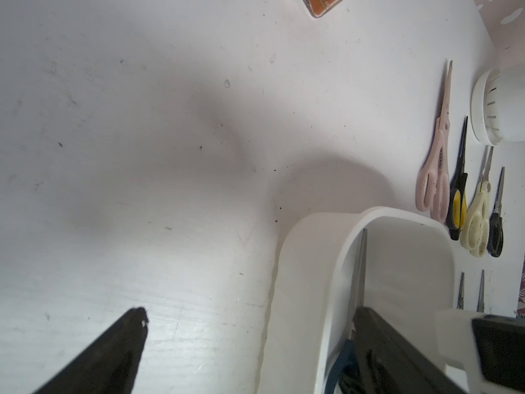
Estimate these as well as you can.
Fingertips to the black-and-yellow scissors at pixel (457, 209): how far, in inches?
The gap is 15.1 inches.
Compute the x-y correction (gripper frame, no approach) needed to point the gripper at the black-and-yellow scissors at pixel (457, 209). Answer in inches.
The gripper should go 11.9 inches right and 3.5 inches down.
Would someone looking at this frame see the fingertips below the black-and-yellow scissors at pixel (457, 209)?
Yes.
